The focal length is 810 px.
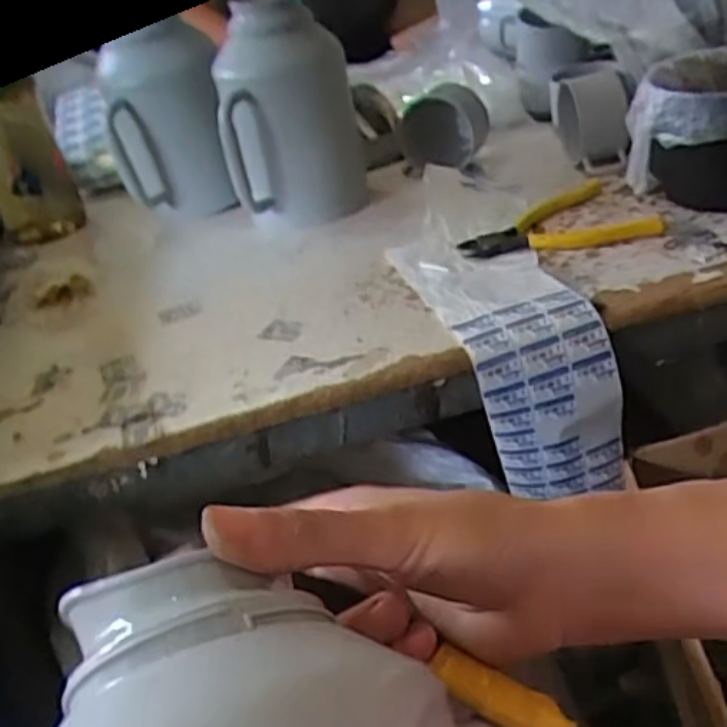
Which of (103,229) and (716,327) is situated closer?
(716,327)

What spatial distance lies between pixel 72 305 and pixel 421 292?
0.351m

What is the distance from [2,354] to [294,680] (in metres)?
0.598

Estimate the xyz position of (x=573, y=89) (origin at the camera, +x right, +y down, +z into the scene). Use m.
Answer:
(0.226, -0.294, 0.871)

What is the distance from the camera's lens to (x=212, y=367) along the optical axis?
2.115ft

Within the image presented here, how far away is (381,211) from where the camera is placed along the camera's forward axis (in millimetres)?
872

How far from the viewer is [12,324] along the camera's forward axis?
2.543ft

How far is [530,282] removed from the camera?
0.671m

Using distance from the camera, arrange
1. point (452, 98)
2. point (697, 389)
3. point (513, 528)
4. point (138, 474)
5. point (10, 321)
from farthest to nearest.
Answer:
point (697, 389), point (452, 98), point (10, 321), point (138, 474), point (513, 528)

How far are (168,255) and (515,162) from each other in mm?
413

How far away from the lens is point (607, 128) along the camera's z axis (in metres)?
0.946

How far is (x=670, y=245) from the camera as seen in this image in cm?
68.2

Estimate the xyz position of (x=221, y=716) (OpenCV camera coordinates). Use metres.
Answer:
(-0.034, 0.084, 0.191)

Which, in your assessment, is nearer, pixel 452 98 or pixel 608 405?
pixel 608 405

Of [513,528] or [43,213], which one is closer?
[513,528]

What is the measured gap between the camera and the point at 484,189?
0.868m

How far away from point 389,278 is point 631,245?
214 mm

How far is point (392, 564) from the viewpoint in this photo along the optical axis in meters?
0.266

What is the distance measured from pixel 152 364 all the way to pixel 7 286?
0.985ft

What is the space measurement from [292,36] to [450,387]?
1.319 feet

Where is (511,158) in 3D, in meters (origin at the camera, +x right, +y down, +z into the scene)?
(0.176, -0.242, 0.957)

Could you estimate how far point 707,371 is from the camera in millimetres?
1216

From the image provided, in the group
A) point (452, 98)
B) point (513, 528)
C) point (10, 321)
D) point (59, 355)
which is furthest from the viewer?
point (452, 98)
